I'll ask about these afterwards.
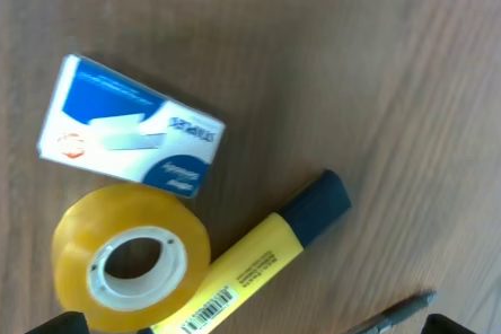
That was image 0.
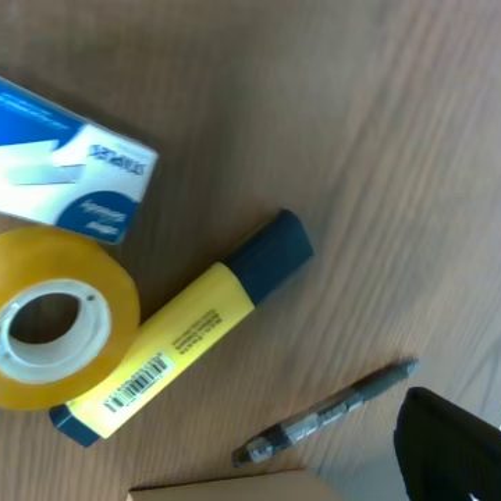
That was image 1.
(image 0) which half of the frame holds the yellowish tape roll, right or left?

left

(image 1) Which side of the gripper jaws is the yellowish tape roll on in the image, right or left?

left

